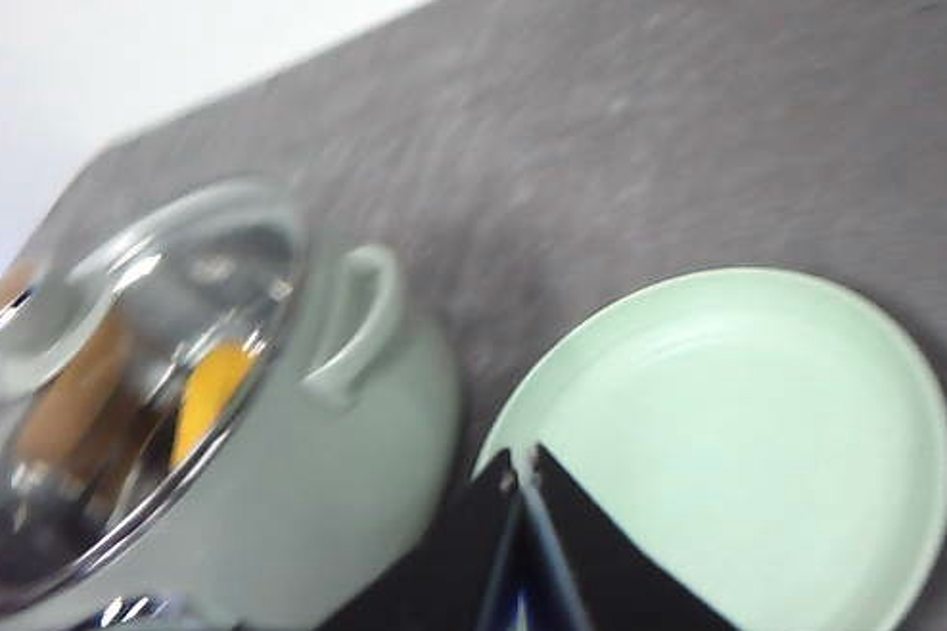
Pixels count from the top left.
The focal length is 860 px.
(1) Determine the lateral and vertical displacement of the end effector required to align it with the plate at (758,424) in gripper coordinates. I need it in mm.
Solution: right 98 / down 106
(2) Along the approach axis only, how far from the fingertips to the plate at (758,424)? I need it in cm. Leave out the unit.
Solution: 20
